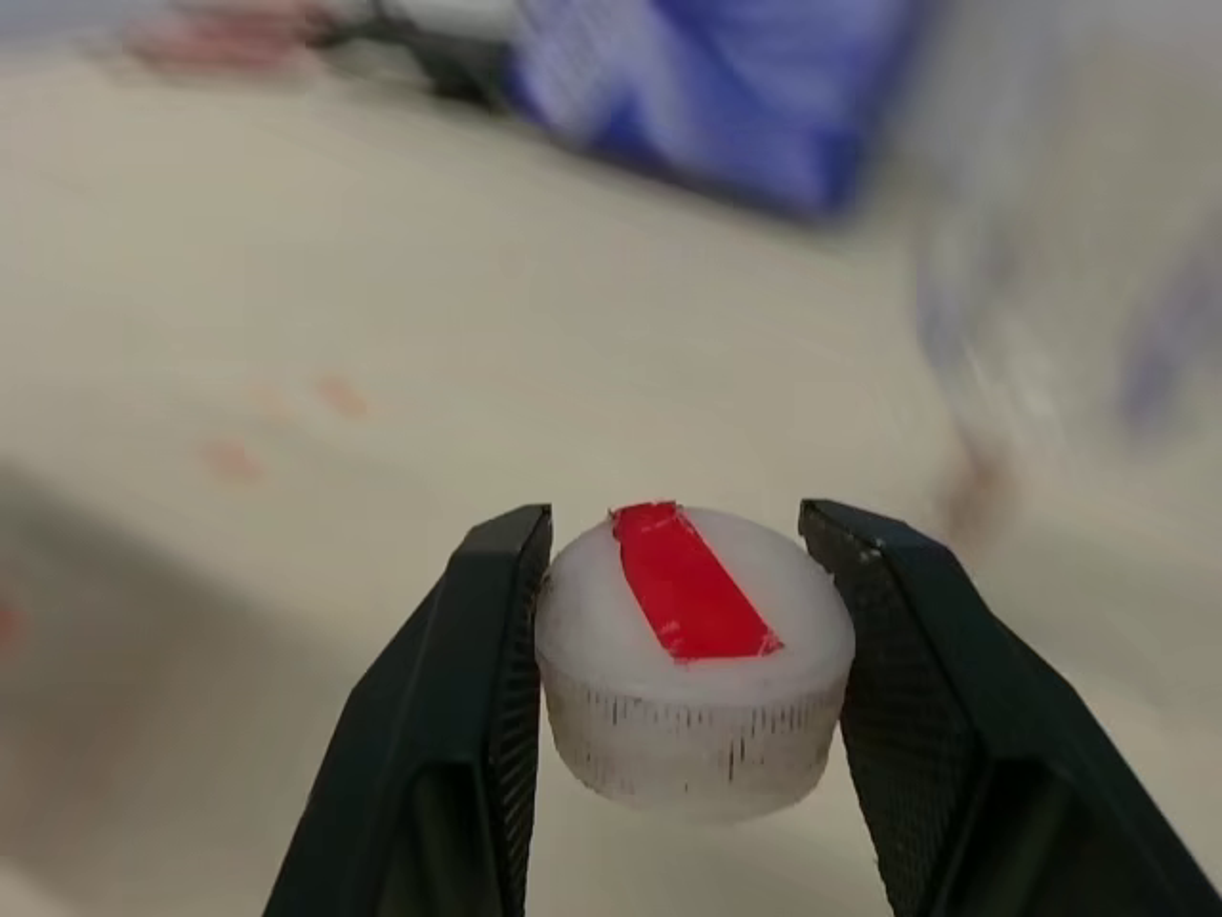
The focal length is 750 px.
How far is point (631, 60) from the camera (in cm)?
51.6
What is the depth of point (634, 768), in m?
0.075
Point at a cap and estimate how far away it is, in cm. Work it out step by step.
Location: (692, 652)
Endpoints: (537, 625), (841, 698)
Apparent size = √((841 − 537)² + (698 − 625)²) = 313 px
Real size ≈ 3.2 cm
Distance = focal length × real size / apparent size = 750 × 3.2 / 313 = 7.7 cm
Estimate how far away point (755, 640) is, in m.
0.074
